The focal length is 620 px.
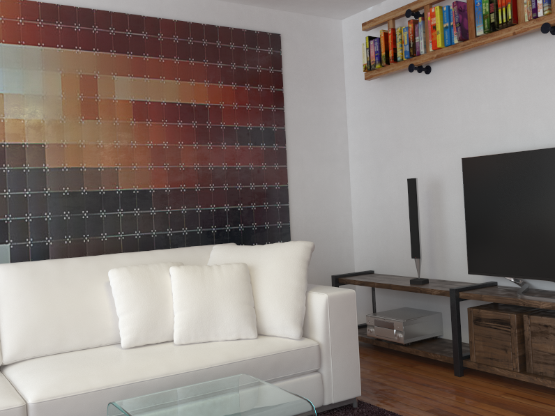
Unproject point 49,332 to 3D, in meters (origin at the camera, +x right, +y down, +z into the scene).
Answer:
(-1.02, 0.56, 2.83)

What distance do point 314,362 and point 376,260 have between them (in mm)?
1883

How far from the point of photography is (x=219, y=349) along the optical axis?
2801 mm

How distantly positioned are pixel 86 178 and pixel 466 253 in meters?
2.36

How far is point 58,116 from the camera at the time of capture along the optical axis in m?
3.73

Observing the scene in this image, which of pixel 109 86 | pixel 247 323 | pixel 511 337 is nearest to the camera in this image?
pixel 247 323

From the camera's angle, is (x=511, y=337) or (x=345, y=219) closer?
(x=511, y=337)

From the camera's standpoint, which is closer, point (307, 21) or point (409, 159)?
point (409, 159)

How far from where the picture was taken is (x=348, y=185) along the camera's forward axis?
4.91m

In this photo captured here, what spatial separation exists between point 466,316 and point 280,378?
1.66 meters

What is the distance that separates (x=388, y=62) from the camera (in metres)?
4.27

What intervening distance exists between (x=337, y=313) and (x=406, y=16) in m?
2.17

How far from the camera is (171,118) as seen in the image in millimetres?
4113

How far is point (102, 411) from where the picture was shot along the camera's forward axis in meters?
2.41

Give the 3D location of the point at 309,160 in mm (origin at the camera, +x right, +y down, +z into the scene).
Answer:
(243, -363, 4714)

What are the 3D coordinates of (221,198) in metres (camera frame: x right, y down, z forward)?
(-0.39, -0.06, 4.29)

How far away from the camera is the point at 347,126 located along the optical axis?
16.1 feet

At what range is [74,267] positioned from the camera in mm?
3061

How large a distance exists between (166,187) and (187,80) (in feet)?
2.43

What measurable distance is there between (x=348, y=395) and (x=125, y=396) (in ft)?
3.69

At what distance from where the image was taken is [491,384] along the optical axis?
339 cm

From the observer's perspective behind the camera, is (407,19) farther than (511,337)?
Yes

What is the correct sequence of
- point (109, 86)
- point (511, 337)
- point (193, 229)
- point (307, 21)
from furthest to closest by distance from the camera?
point (307, 21)
point (193, 229)
point (109, 86)
point (511, 337)
